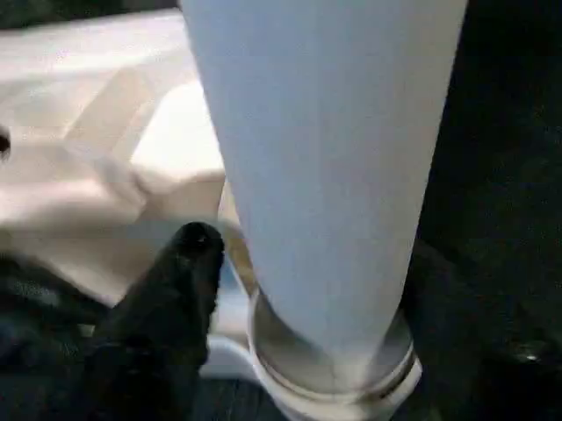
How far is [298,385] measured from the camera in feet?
0.307

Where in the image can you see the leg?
(325, 159)
